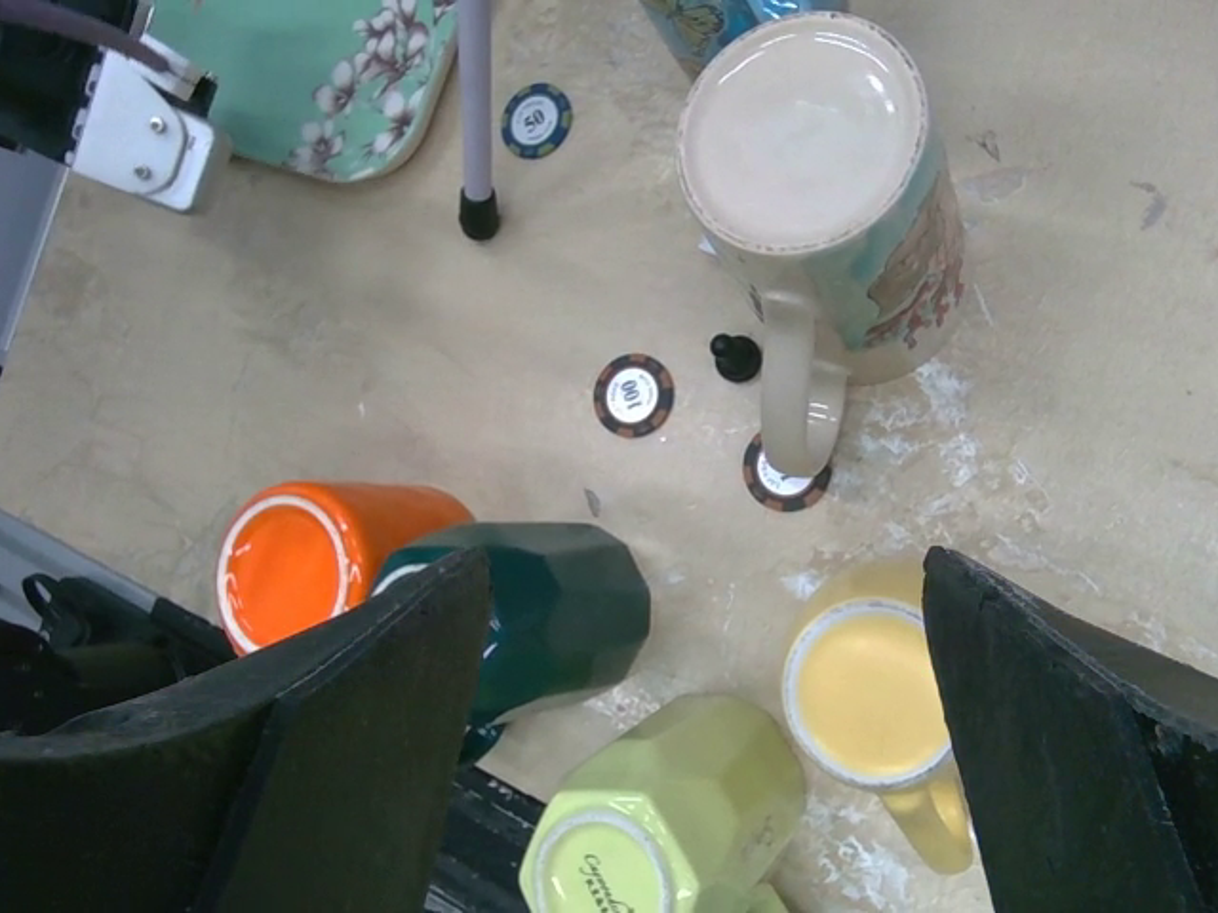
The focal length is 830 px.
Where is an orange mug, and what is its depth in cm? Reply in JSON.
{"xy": [314, 537], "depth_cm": 34.0}
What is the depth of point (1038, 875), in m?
0.102
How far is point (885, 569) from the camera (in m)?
0.286
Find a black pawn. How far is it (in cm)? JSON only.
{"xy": [735, 350], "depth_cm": 35.8}
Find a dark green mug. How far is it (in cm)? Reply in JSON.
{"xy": [566, 636], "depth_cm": 31.5}
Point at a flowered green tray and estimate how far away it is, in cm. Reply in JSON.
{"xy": [332, 67], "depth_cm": 46.6}
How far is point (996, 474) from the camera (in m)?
0.339
